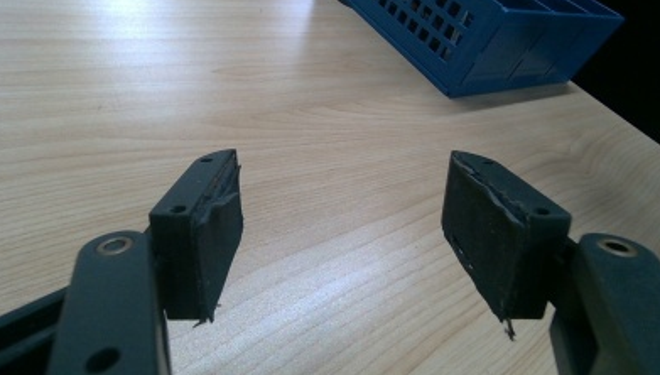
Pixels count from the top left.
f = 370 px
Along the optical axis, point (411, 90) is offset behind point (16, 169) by 0.171 meters.
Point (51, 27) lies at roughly 0.247 meters from the camera.
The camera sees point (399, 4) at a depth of 0.380 meters.
